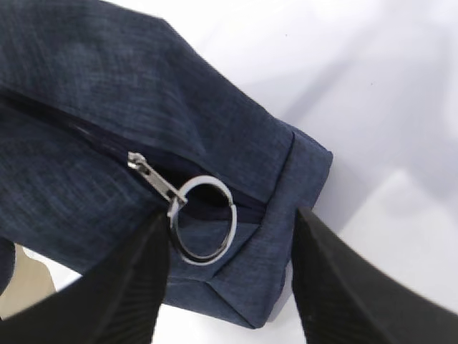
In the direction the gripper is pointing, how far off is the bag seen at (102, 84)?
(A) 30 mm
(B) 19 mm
B

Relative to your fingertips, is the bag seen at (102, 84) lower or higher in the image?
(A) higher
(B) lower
A

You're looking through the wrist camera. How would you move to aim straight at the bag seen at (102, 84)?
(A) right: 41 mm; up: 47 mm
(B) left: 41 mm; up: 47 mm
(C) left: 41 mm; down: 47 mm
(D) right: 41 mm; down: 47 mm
B

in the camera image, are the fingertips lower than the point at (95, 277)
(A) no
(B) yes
A

